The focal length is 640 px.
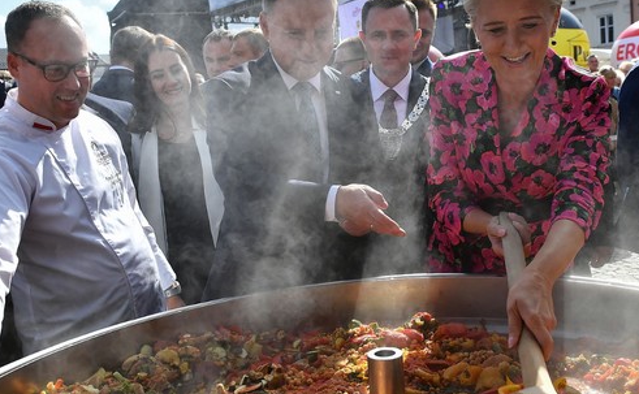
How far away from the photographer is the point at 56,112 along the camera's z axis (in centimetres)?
281

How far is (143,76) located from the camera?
458cm

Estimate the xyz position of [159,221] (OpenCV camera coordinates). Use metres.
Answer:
(-1.04, 0.17, 4.27)

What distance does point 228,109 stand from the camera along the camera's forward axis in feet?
11.0

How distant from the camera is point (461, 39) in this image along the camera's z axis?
1734 cm

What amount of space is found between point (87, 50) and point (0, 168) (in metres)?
0.68

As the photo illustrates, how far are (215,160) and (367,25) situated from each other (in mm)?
1491

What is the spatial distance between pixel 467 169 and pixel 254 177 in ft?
3.51

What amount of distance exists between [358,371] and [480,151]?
104 cm

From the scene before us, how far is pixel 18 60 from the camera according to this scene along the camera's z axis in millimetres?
2768

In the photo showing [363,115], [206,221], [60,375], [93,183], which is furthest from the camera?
[206,221]

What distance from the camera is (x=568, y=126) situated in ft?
8.25

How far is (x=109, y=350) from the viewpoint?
8.06 feet

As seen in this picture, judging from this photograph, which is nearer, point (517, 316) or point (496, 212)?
point (517, 316)

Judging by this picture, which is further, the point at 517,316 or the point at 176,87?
the point at 176,87

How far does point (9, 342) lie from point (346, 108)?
200cm

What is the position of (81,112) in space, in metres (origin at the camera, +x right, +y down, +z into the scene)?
(-1.13, -0.40, 3.18)

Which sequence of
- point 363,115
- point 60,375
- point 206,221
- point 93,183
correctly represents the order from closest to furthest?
1. point 60,375
2. point 93,183
3. point 363,115
4. point 206,221

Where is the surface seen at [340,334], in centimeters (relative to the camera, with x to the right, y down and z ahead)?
(9, 58, 266)

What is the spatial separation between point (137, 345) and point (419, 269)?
5.58 ft

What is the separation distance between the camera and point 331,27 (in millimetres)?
3322

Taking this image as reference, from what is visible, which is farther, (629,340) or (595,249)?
(595,249)

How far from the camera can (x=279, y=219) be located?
10.4 feet
